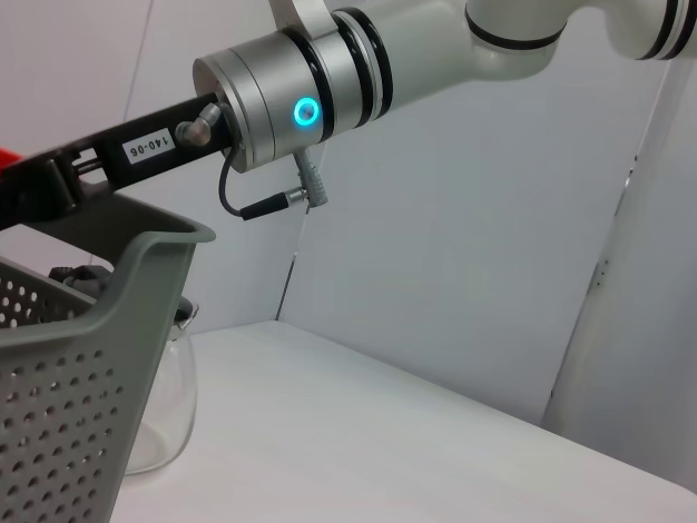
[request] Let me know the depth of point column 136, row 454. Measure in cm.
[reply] 48.7cm
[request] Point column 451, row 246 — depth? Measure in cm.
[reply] 94.0cm
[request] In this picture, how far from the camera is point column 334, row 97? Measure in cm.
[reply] 32.4cm
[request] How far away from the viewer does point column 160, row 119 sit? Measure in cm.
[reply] 30.6cm
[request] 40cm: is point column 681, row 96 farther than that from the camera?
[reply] yes
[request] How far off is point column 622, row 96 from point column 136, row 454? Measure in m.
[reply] 0.723m
